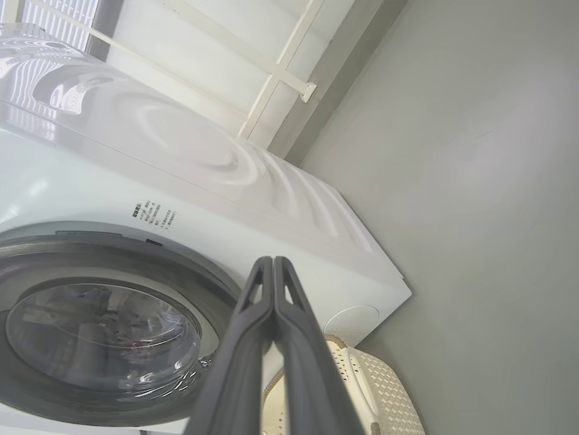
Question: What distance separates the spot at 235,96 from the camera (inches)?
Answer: 50

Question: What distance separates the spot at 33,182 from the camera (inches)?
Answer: 12

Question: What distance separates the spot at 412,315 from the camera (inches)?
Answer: 22

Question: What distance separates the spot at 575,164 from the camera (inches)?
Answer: 18

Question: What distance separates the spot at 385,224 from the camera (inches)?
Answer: 29

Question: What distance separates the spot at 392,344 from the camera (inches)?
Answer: 23

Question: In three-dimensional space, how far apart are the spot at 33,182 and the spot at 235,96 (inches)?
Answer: 42

